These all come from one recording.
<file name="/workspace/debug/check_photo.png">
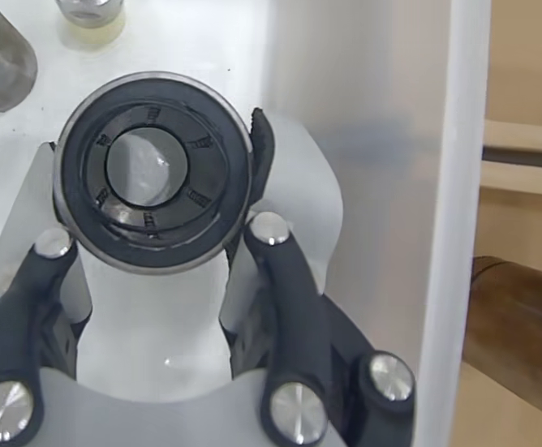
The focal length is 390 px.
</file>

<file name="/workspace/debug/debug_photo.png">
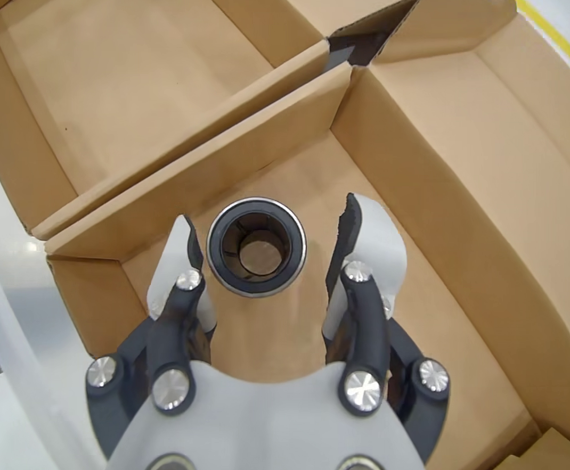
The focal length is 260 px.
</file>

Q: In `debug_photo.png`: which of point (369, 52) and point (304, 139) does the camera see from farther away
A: point (304, 139)
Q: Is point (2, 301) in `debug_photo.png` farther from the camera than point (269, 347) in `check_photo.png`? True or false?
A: true
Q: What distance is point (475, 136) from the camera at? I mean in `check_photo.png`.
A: about 3.4 inches
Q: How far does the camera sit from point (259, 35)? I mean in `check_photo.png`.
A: about 6.4 inches
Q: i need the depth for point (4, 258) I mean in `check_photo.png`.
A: about 3.1 inches
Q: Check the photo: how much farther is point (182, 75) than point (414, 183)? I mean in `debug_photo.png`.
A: about 1.7 inches
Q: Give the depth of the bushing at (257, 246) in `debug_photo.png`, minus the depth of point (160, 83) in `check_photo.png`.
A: 4.0 inches
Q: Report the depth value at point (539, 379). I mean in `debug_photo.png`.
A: about 6.7 inches
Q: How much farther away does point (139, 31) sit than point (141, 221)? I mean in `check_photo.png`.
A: about 1.7 inches
